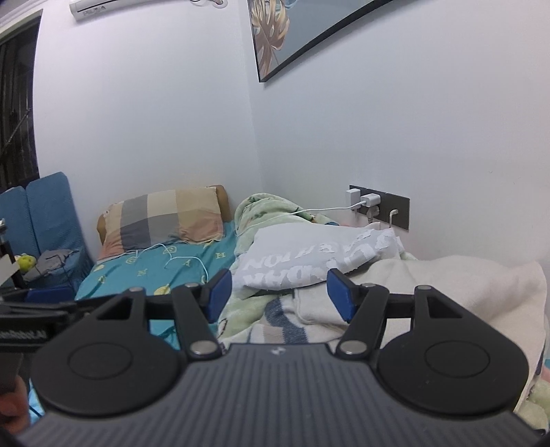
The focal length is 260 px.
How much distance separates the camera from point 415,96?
1.581 feet

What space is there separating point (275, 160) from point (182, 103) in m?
0.72

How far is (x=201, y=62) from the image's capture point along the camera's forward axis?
1417 millimetres

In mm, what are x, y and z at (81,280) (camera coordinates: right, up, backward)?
(-1091, -364, -1065)

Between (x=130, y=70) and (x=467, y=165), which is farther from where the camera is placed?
(x=130, y=70)

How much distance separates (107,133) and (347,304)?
1.72 meters

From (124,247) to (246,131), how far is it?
104.2 centimetres

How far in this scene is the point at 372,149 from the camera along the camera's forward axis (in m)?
0.67

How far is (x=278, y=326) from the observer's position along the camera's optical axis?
0.35m

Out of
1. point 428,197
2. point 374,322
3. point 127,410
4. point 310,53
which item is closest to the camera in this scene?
point 127,410

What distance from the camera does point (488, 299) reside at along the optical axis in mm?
217

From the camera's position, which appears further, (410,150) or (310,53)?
(310,53)

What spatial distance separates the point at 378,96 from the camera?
23.26 inches

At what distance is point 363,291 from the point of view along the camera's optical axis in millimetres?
94

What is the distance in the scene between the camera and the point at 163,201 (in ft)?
4.35

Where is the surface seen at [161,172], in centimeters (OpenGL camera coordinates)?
(-73.2, 25.9, -146.3)

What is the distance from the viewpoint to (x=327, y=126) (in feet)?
2.79

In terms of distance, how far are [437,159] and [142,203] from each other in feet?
4.53

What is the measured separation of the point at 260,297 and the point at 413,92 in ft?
1.81

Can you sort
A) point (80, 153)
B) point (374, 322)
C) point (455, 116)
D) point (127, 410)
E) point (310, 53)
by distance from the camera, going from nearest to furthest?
1. point (127, 410)
2. point (374, 322)
3. point (455, 116)
4. point (310, 53)
5. point (80, 153)

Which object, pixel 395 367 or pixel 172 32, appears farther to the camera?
pixel 172 32

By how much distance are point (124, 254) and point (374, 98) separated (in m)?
1.26

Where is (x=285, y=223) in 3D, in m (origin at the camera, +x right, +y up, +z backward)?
(0.015, -0.021, -0.613)
